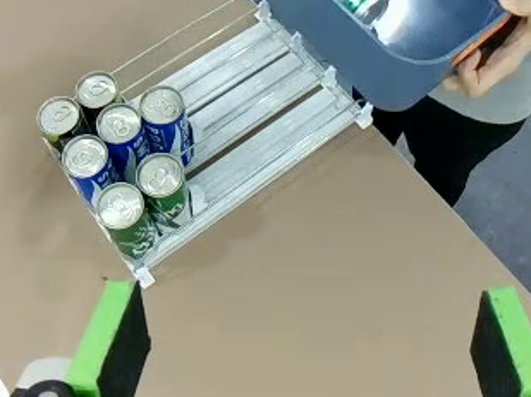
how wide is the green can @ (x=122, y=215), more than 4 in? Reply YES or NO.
NO
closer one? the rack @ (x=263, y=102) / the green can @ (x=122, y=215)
The green can
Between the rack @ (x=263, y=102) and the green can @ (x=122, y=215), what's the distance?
Approximately 11.7 in
